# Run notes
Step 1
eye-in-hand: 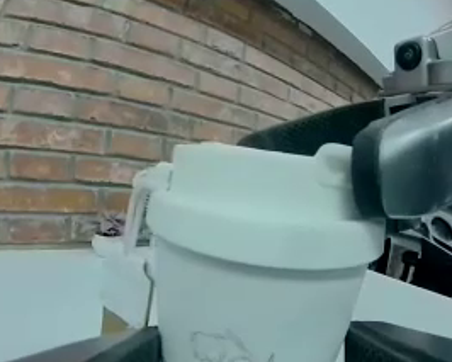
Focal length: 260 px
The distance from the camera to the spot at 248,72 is 66.2cm.
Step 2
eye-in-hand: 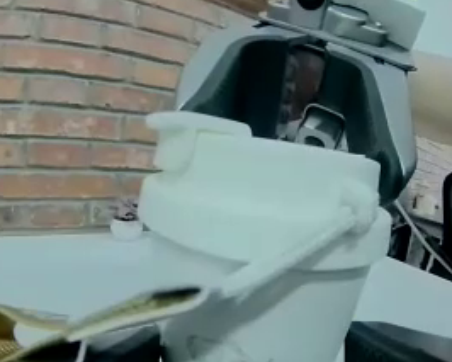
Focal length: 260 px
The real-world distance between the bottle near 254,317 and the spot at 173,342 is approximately 3.0cm.
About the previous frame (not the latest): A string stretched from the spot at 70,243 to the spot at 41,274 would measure 12.5cm.
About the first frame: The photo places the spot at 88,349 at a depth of 6.0cm.
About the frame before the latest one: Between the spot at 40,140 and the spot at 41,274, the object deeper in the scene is the spot at 40,140.
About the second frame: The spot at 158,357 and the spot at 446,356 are 8.5cm apart.
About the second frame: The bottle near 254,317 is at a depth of 5.5cm.
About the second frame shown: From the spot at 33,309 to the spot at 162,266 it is 29.7cm.
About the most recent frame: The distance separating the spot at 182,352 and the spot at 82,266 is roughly 36.8cm.
